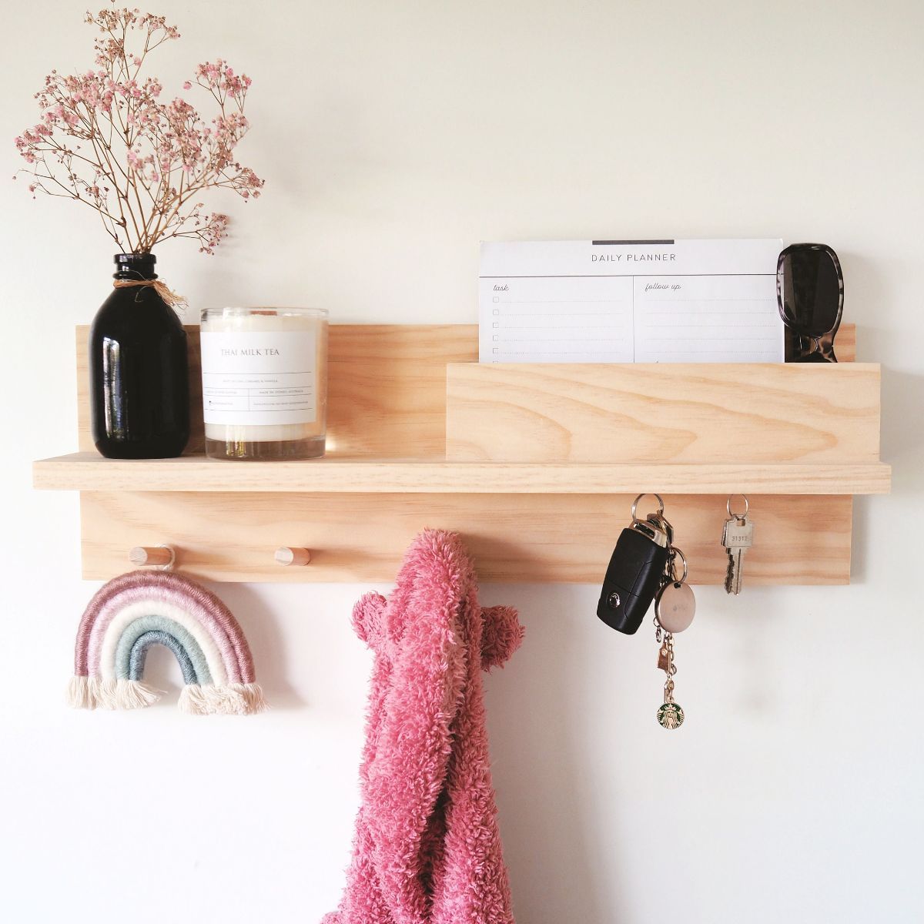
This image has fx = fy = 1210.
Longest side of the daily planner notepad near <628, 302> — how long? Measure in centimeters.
I make the daily planner notepad near <628, 302> about 21.2 centimeters.
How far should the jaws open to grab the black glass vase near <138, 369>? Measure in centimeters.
It measures about 6.8 centimeters.
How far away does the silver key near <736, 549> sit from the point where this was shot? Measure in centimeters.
I'd estimate 84.9 centimeters.
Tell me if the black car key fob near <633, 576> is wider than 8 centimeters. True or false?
false
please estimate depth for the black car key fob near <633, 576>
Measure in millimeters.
826 millimeters from the camera.
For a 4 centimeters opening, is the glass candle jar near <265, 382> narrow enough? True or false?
false
